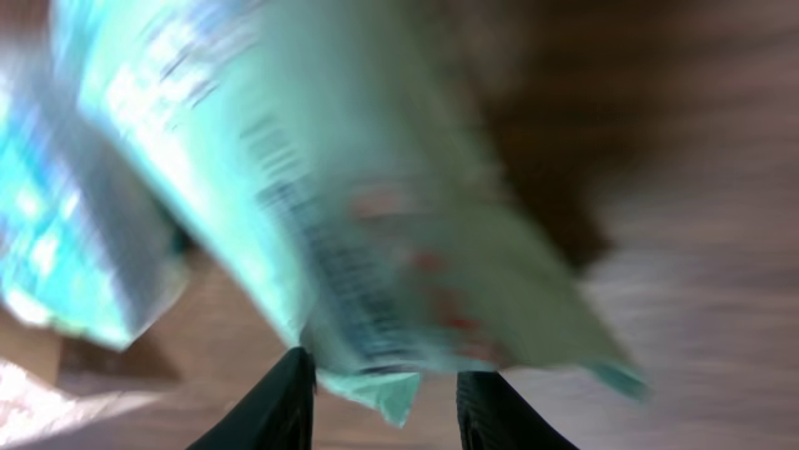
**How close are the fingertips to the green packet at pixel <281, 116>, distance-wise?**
2.4 in

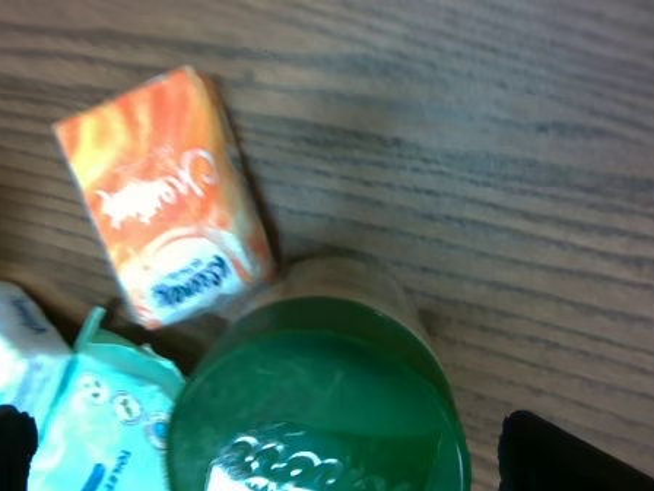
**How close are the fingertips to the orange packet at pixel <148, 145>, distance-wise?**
3.9 in

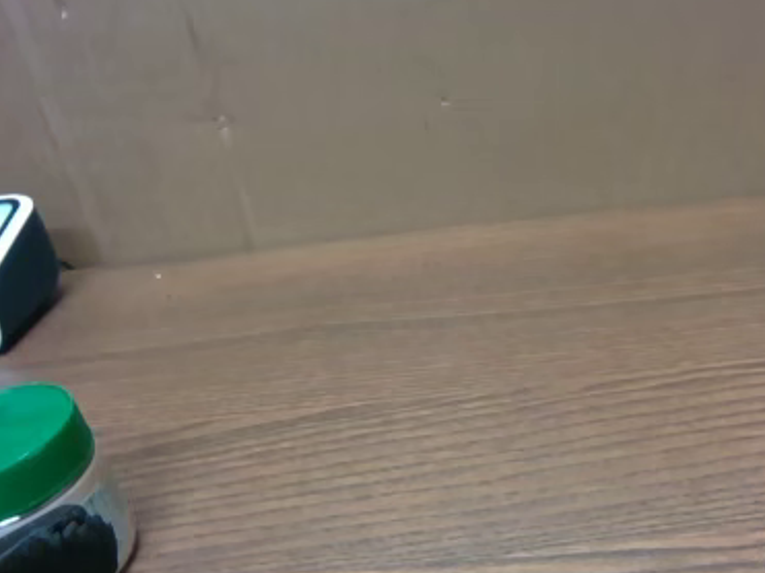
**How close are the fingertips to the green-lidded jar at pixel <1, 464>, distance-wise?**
9.5 in

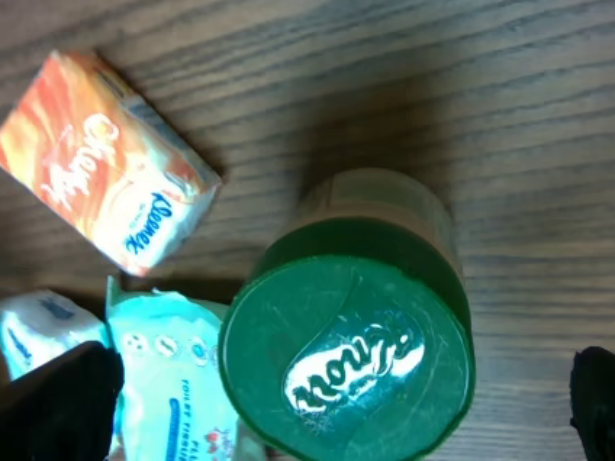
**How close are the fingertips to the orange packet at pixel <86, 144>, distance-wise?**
5.1 in

